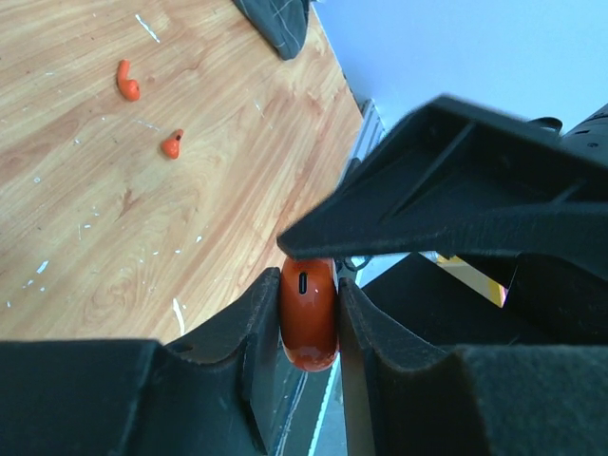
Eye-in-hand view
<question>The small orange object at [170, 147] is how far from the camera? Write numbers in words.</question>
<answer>thirty-one centimetres</answer>
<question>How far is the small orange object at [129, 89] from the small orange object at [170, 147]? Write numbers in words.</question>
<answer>five centimetres</answer>
